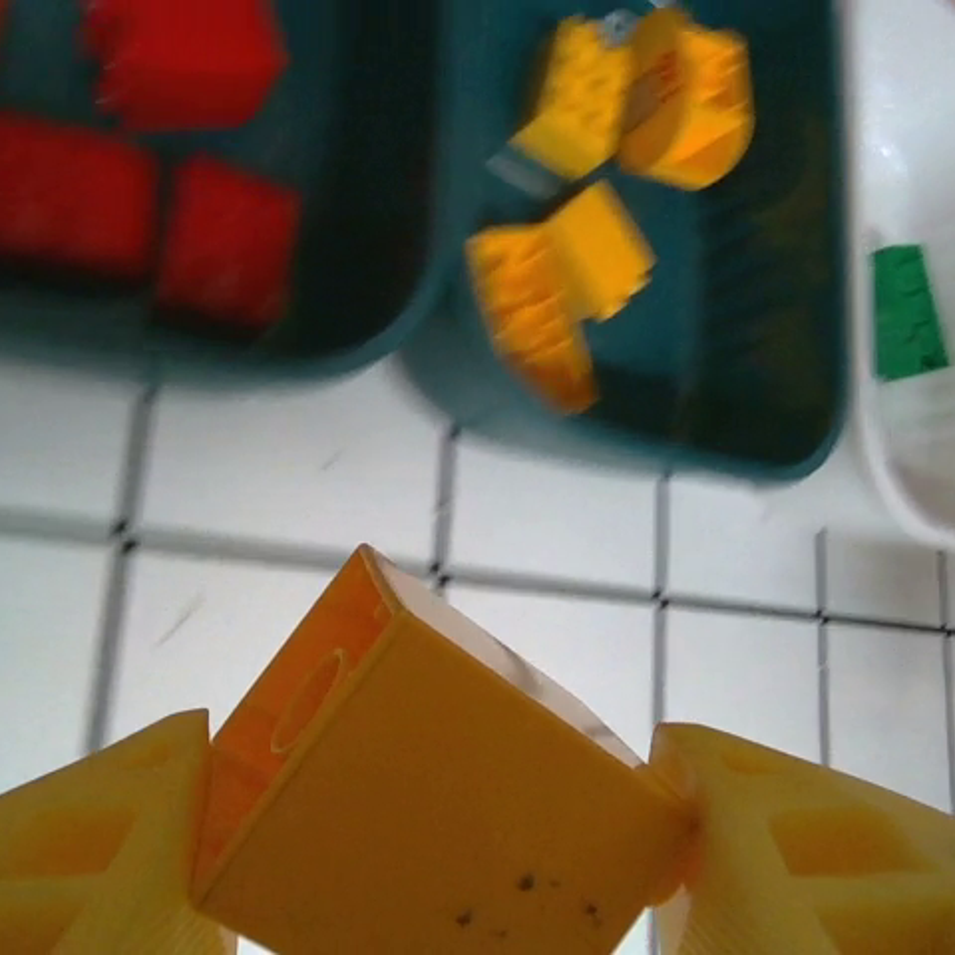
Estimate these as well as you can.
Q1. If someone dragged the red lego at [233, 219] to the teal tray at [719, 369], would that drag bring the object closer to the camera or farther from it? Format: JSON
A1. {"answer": "farther"}

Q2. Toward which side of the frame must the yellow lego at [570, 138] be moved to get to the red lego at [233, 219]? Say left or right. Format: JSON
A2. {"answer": "left"}

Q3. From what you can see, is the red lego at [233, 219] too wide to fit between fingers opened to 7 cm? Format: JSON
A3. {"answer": false}

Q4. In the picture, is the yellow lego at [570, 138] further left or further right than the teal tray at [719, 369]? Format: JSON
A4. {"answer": "left"}

